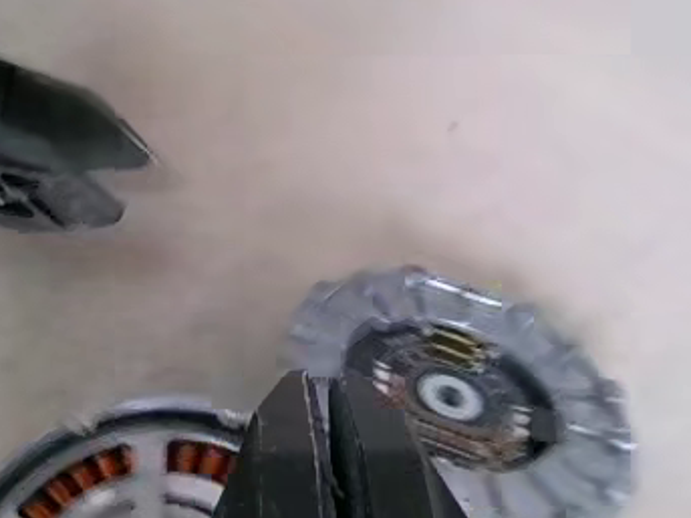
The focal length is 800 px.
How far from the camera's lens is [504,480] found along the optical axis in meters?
0.180

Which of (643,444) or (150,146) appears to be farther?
(150,146)

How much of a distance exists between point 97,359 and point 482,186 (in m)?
0.128

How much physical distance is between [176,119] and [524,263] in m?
0.129

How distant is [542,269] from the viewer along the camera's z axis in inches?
9.10

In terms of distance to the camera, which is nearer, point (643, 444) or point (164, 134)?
point (643, 444)

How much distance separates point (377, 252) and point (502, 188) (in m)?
0.046

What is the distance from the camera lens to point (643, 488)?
0.607 feet

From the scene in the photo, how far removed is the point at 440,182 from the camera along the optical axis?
0.834 feet

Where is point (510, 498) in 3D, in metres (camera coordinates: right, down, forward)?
(0.035, 0.052, 0.176)

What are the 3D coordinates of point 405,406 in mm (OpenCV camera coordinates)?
(14, 35, 193)

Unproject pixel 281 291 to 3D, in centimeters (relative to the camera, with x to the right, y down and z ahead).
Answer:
(-1.9, 0.9, 22.8)

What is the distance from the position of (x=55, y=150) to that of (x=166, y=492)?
117 millimetres

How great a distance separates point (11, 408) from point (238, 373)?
0.062m

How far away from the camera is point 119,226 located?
0.801 ft

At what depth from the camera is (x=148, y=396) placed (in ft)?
0.679

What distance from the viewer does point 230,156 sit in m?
0.263

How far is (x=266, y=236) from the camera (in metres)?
0.240

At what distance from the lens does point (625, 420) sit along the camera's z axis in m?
0.197
